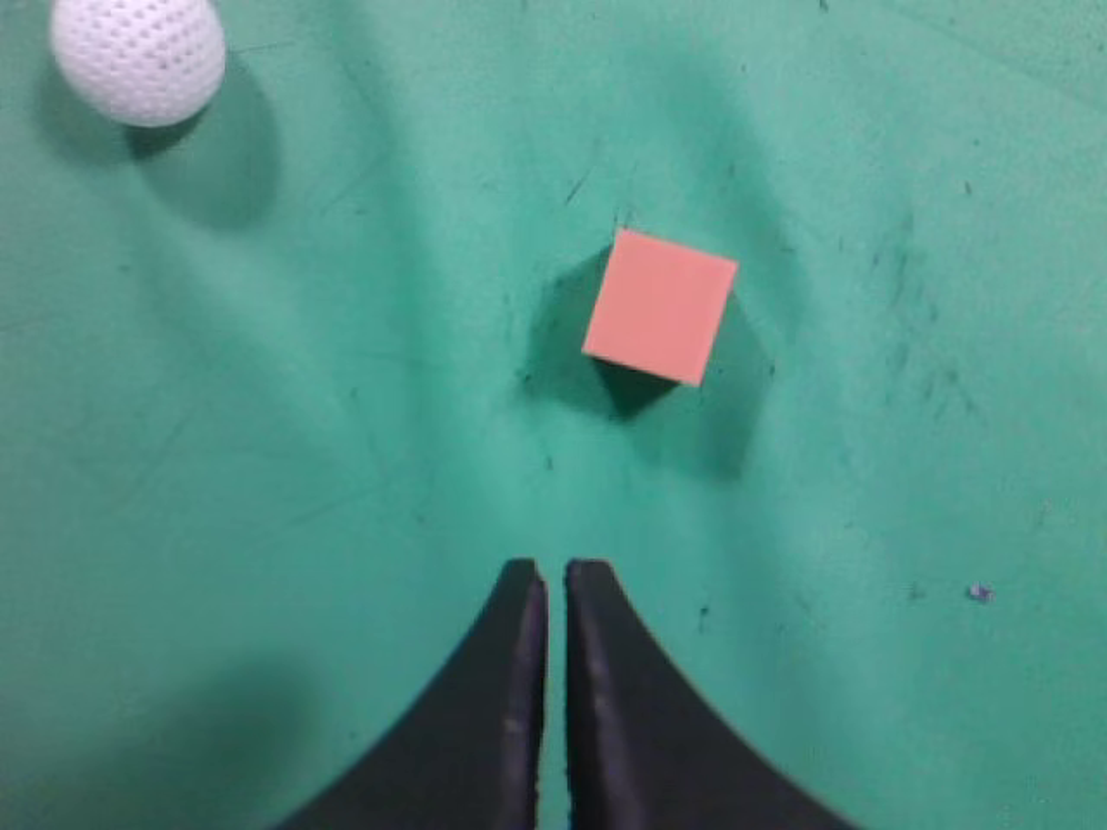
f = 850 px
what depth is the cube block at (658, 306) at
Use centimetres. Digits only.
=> 21.0
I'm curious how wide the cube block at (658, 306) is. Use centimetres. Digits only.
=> 3.0
